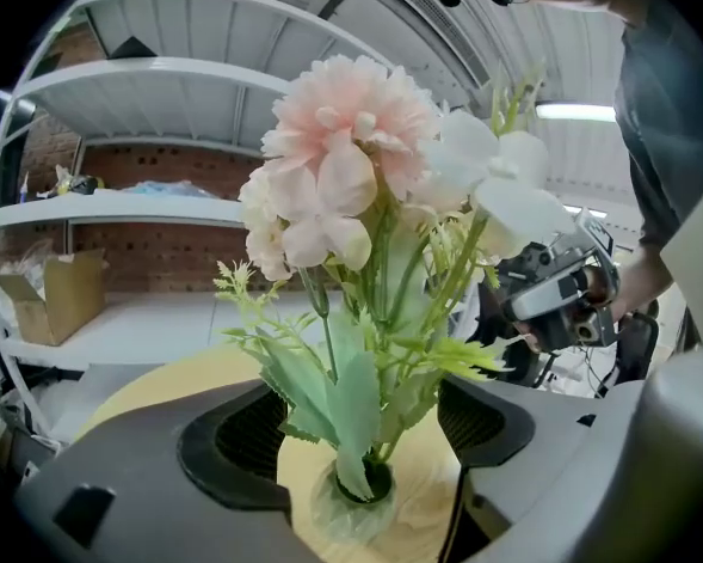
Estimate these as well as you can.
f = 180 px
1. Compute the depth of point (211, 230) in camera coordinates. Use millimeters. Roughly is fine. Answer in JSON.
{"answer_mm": 873}
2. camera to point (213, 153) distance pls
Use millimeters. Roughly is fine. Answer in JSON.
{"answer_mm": 760}
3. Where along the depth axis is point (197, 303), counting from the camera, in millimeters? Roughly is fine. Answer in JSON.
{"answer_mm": 730}
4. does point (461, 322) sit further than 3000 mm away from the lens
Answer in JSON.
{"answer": false}
